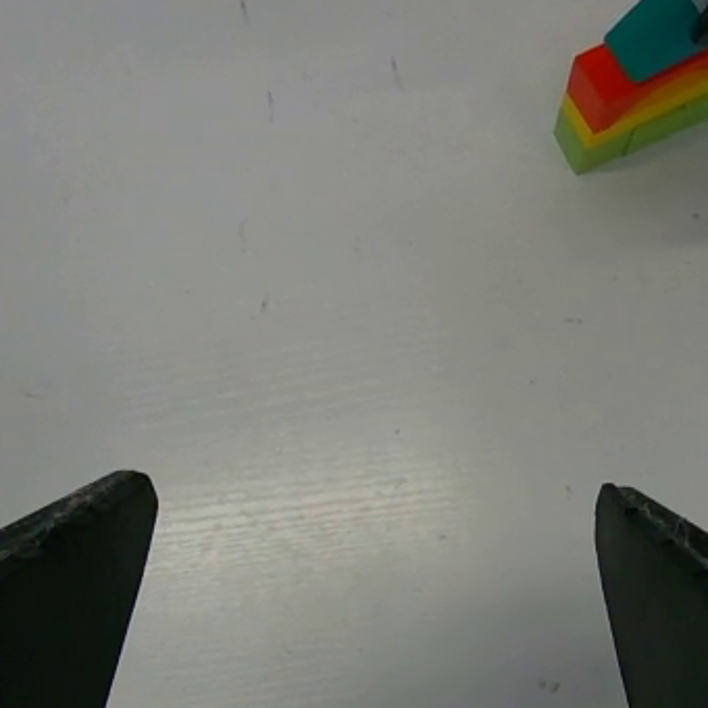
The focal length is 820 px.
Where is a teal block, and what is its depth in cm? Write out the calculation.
Position in the image: (648, 42)
Opposite edges: (636, 4), (689, 57)
Size in pixels = √((689 − 636)² + (57 − 4)²) = 75 px
Physical size ≈ 2.9 cm
Depth = focal length × physical size / size in pixels = 820 × 2.9 / 75 = 31.7 cm
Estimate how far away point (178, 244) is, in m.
0.393
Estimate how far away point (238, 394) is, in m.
0.377
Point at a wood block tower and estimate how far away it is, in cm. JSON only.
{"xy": [644, 86], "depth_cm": 33.3}
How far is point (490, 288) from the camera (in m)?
0.381
